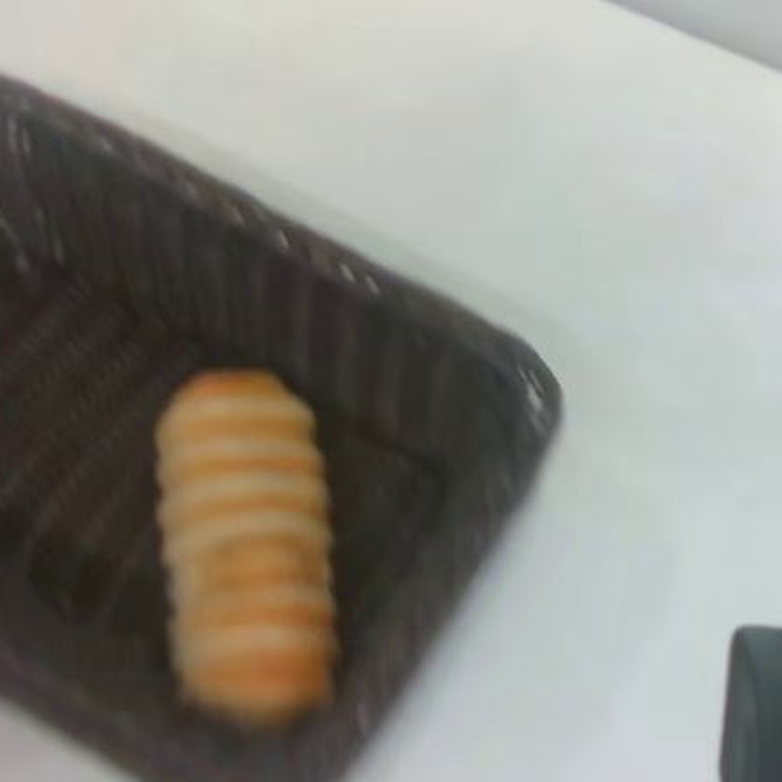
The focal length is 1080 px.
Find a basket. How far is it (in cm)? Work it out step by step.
Position in the image: (445, 374)
Edges: (3, 698), (263, 204)
Size in pixels = √((263 - 3)² + (698 - 204)²) = 558 px
Real size ≈ 19.5 cm
Distance = focal length · real size / size in pixels = 1080 · 19.5 / 558 = 37.7 cm
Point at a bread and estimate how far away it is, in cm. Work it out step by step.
Position in the image: (244, 535)
Edges: (162, 555), (332, 540)
Size in pixels = √((332 - 162)² + (555 - 540)²) = 171 px
Real size ≈ 6.3 cm
Distance = focal length · real size / size in pixels = 1080 · 6.3 / 171 = 39.8 cm
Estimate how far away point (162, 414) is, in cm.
47.4
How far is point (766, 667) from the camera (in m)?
0.111
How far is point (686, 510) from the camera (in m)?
0.480
